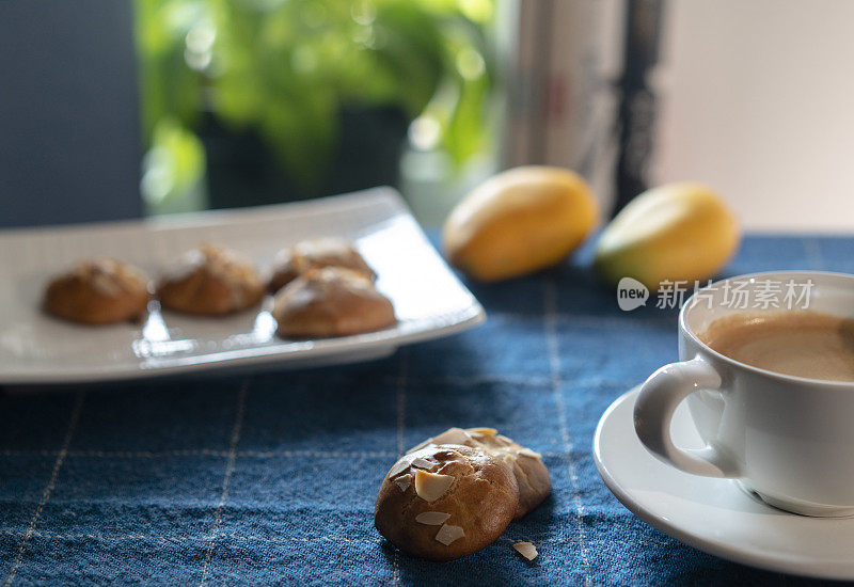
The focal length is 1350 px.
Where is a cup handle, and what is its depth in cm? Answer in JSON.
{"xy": [662, 416], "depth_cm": 53.7}
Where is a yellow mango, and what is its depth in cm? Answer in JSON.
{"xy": [519, 222], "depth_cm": 86.5}
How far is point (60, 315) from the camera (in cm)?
77.4
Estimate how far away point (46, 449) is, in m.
0.661
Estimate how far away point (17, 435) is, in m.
0.674
